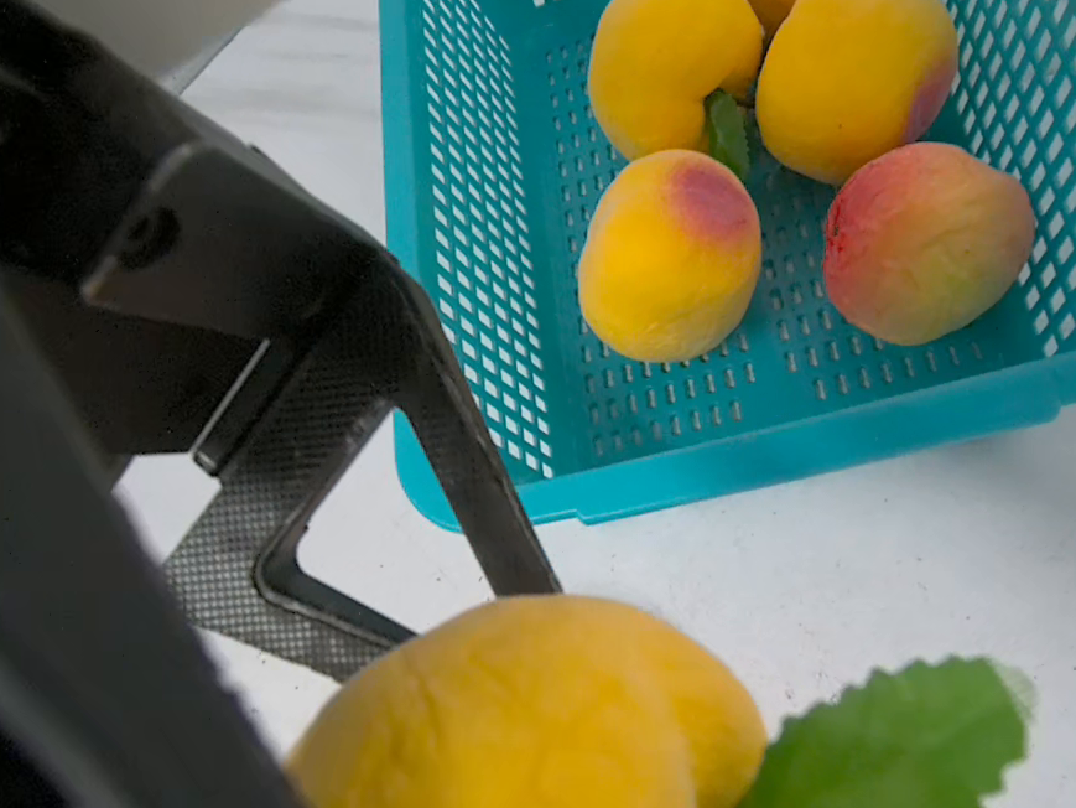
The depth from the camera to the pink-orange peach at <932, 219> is 29.0 cm.
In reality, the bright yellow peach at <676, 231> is 6.9 cm wide.
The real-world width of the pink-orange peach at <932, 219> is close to 6.8 cm.
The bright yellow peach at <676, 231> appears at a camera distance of 31.9 cm.
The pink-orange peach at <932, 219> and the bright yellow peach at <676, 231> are 9.1 cm apart.
